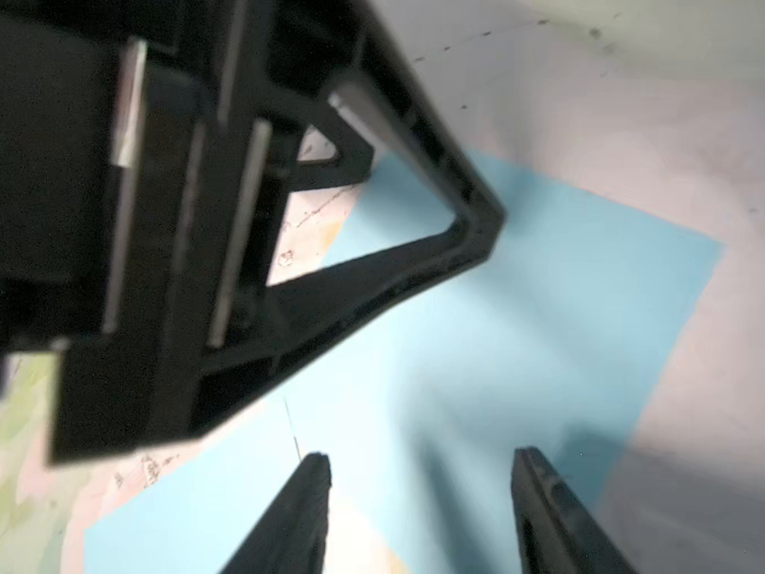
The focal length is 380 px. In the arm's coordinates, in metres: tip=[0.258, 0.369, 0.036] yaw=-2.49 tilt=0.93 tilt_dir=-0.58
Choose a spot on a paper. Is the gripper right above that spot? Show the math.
Paper: at (538, 308)
Going straight down, the gripper lands at: (445, 457)
Gap right in the image: about 0.032 m
Gap up in the image: about 0.040 m
Image right, in the arm's axes = (cos(yaw), sin(yaw)) = (cos(-2.49), sin(-2.49)) = (-0.795, -0.606)
Image up, in the arm's axes = (-sin(yaw), cos(yaw)) = (0.606, -0.795)
Move = gap right * image right + gap up * image up = 0.032 * (-0.795, -0.606) + 0.040 * (0.606, -0.795) = (-0.001, -0.051) m
Goal = tip + move = (0.258, 0.369) + (-0.001, -0.051) = (0.257, 0.318) m
Length of the move = sqrt((-0.001)^2 + (-0.051)^2) = 0.051 m
Lined up (within 0.02 m)? 0.051 >= 0.02, so no
